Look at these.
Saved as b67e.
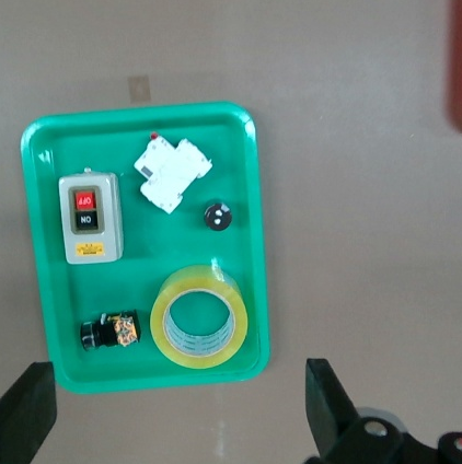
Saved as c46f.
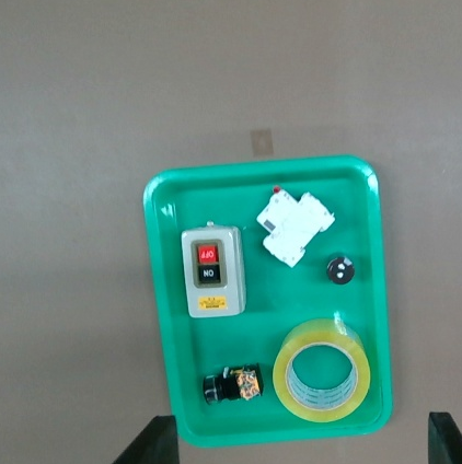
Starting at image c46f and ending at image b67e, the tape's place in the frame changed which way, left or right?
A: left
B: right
A
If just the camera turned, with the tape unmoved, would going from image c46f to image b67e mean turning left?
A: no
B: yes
A
